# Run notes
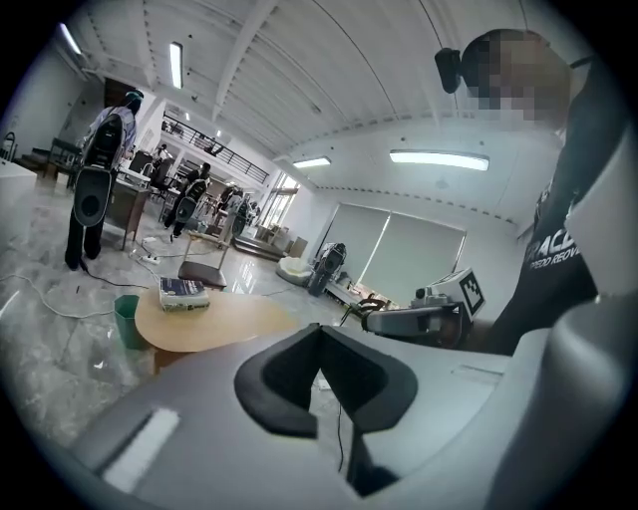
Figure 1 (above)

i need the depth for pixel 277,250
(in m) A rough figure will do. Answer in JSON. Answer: {"result_m": 5.1}
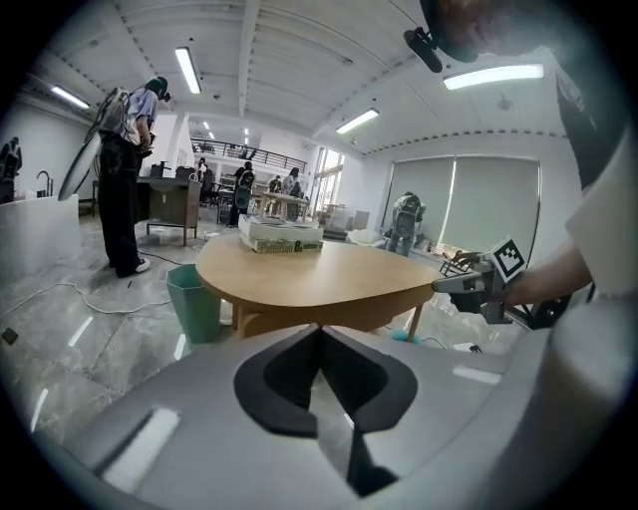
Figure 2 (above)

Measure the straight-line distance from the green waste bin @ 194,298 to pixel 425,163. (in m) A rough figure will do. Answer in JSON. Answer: {"result_m": 4.5}
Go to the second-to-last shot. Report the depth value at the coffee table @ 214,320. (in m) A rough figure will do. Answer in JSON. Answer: {"result_m": 0.7}
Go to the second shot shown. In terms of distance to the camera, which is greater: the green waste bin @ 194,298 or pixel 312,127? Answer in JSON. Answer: {"result": "pixel 312,127"}
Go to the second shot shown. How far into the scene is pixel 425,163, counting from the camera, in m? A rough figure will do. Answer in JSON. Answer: {"result_m": 2.9}
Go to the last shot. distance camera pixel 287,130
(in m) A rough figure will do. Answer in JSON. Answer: {"result_m": 3.3}
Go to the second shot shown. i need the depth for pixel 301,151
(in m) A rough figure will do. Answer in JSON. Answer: {"result_m": 8.3}
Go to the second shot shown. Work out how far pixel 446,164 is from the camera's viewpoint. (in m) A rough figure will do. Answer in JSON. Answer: {"result_m": 2.4}
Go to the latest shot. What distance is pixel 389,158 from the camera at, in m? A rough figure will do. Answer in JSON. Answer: {"result_m": 3.6}
